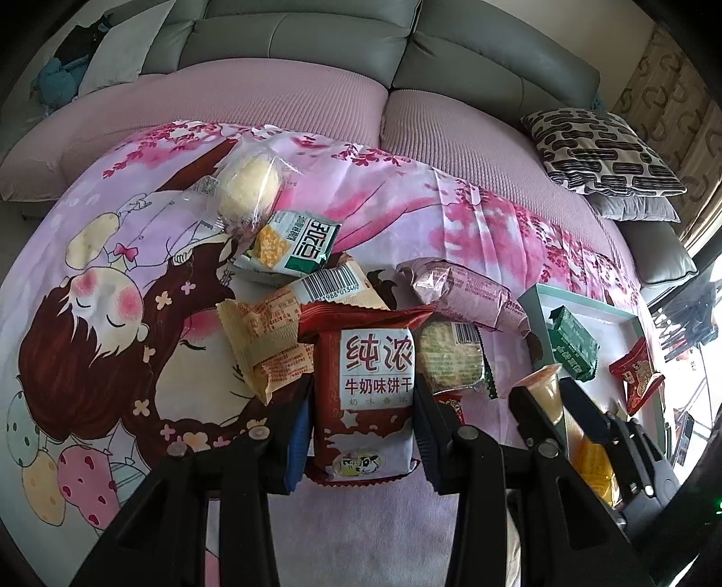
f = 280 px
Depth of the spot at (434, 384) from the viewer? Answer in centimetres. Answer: 16.6 cm
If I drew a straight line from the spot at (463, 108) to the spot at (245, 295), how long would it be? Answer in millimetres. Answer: 784 mm
